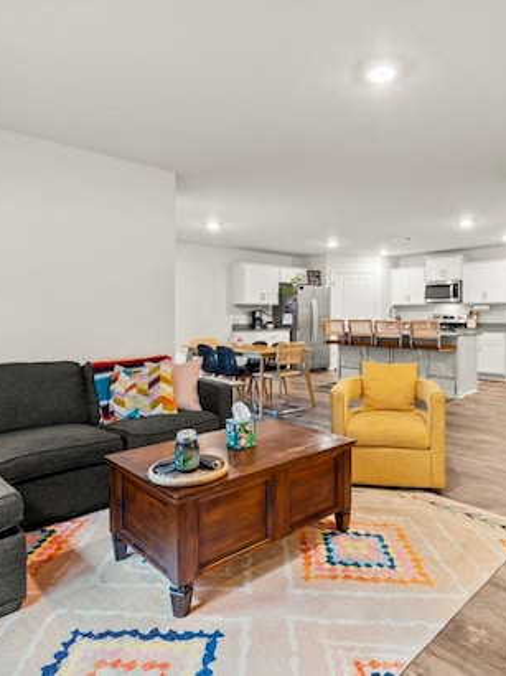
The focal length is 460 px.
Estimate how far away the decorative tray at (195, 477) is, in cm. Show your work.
Edge pixels: (146, 474), (229, 468)
True span ≈ 35.6 cm
Span in the image = √((229 - 146)² + (474 - 468)²) = 83 px
Distance from the camera = focal length · true span / span in the image = 460 · 35.6 / 83 = 197.3 cm
